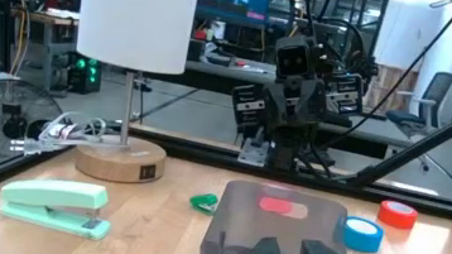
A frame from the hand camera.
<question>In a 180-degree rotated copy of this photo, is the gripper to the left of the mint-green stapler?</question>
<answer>Yes.</answer>
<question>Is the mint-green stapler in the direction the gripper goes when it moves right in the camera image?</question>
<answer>No.</answer>
